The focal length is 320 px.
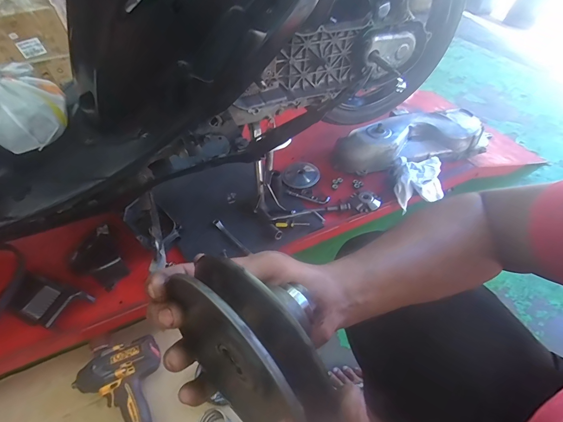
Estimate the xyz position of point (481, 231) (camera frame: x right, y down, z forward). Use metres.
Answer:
(0.203, 0.021, 0.325)

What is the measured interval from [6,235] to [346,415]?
25.08 inches

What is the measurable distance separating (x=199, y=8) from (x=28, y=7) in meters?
1.663

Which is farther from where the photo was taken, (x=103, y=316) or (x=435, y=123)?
(x=435, y=123)

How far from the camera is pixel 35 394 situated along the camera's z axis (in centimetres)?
70.7

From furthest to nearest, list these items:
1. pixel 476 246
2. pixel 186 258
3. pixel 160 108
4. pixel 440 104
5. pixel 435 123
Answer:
pixel 440 104 → pixel 435 123 → pixel 186 258 → pixel 160 108 → pixel 476 246

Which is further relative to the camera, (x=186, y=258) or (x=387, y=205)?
(x=387, y=205)

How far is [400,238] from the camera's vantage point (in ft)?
1.033

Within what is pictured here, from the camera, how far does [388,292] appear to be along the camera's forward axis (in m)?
0.289

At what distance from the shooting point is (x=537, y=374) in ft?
1.286

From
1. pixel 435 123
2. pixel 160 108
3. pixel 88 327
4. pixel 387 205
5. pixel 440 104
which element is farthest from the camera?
pixel 440 104

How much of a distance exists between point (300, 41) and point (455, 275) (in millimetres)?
555

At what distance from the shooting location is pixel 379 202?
2.777 feet

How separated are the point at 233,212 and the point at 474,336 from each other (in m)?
0.611

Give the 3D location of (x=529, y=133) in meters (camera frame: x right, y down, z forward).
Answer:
(1.036, -0.325, 1.334)

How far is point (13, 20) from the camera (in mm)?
1543

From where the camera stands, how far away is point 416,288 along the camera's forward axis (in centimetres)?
30.4

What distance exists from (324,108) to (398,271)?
286mm

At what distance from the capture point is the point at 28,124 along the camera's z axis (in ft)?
1.881

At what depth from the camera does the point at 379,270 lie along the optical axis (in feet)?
0.928

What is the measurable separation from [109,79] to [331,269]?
0.521 meters

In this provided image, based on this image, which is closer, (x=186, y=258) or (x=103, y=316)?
(x=103, y=316)

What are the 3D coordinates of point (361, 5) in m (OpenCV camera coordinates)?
(0.192, -0.495, 0.770)
